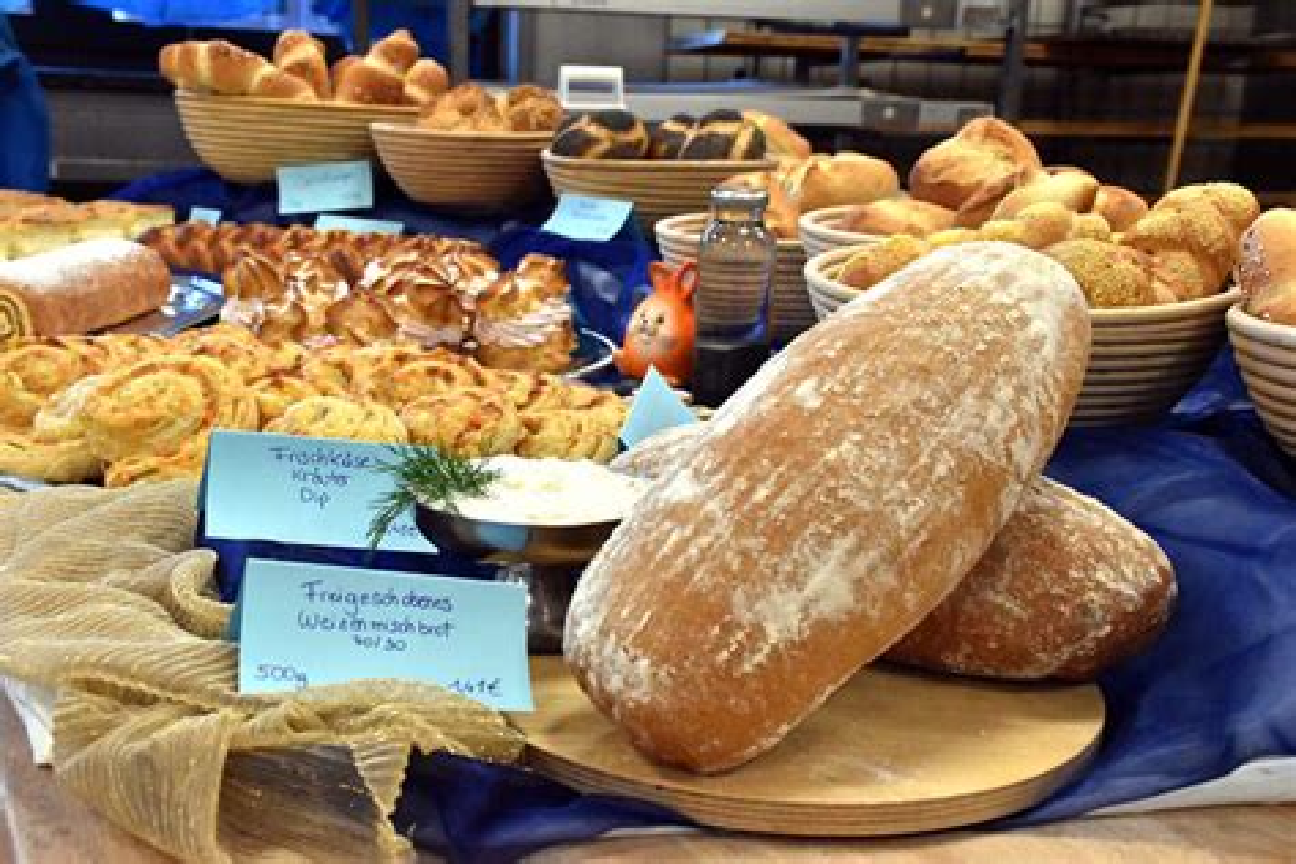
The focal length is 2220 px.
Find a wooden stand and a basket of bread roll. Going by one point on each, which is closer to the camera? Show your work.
Wooden stand: pixel (846, 753), depth ≈ 120.8 cm
Basket of bread roll: pixel (1103, 258), depth ≈ 147.0 cm
Comparison: 120.8 < 147.0
Closer to the camera: wooden stand
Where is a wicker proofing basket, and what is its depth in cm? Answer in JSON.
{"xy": [1119, 345], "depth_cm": 146.3}
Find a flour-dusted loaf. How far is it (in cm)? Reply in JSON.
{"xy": [1021, 583], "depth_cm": 127.1}
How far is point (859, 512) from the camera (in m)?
1.178
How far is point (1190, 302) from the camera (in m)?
1.489
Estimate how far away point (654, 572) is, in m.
1.178
